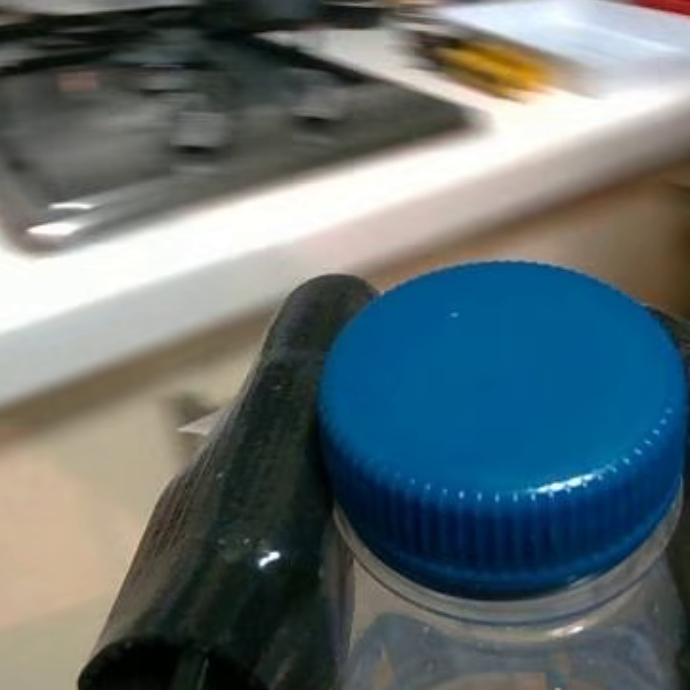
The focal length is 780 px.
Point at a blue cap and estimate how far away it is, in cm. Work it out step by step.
Pixel: (505, 398)
Opposite edges: (323, 430), (685, 430)
Span in the image = 685 - 323 = 362 px
Physical span ≈ 2.9 cm
Distance = focal length * physical span / span in the image = 780 * 2.9 / 362 = 6.2 cm
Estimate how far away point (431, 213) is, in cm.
45.5
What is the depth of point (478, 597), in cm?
6.1
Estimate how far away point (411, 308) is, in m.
0.072
